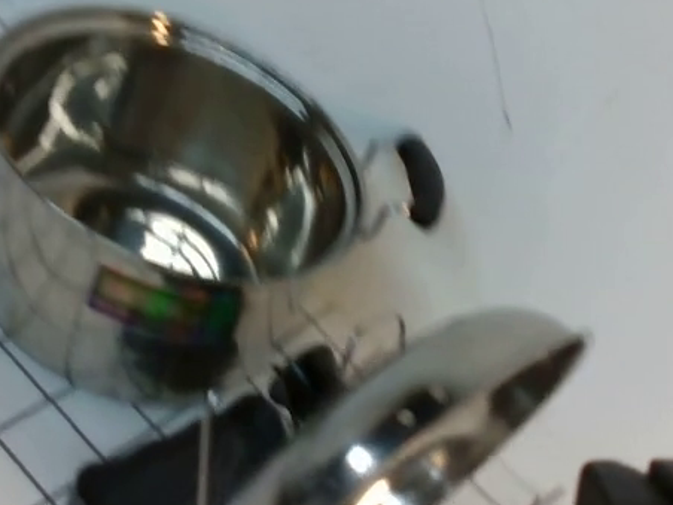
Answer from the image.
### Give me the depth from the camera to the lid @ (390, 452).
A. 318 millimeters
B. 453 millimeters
A. 318 millimeters

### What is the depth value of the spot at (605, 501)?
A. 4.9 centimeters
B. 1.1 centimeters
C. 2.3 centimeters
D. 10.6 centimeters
D. 10.6 centimeters

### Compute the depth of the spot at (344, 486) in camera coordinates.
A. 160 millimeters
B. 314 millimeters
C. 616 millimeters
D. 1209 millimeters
B. 314 millimeters

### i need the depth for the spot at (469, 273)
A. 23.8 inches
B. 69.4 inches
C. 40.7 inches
A. 23.8 inches

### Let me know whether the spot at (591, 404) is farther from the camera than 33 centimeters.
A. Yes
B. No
A. Yes

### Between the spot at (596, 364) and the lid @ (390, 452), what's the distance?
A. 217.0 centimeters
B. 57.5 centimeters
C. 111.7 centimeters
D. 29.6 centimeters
D. 29.6 centimeters

